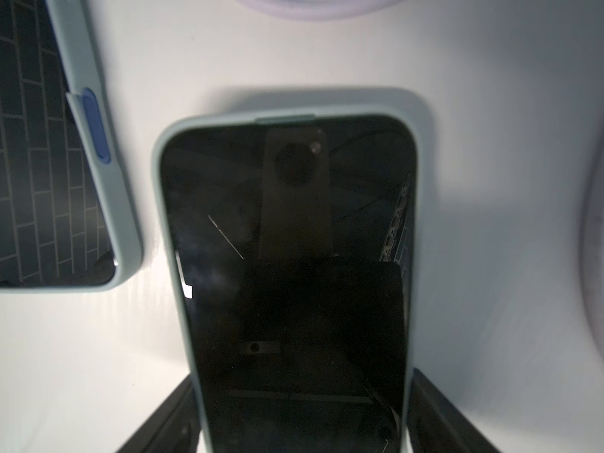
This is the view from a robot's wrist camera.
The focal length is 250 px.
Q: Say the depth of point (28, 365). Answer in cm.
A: 11.6
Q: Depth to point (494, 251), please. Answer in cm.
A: 8.3
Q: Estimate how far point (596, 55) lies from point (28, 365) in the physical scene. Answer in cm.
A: 23.5
